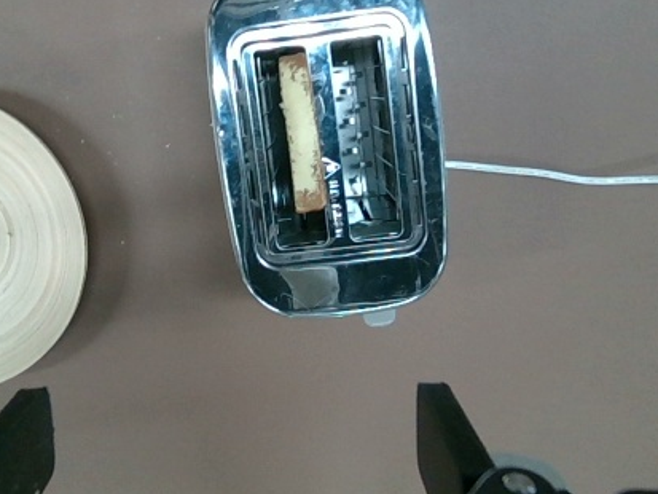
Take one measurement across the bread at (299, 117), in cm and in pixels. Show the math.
Actual size: about 11.2 cm
Endpoints: (291, 55), (312, 211)
Size in pixels = sqrt((312 - 291)^2 + (211 - 55)^2) = 157 px
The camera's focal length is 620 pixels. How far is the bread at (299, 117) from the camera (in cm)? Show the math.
Depth = focal length * actual size / size in pixels = 620 * 11.2 / 157 = 44.2 cm
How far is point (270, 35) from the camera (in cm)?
41.7
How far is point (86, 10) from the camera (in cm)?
59.3
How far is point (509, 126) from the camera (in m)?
0.586
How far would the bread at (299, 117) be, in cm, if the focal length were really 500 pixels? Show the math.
Depth = focal length * actual size / size in pixels = 500 * 11.2 / 157 = 35.7 cm
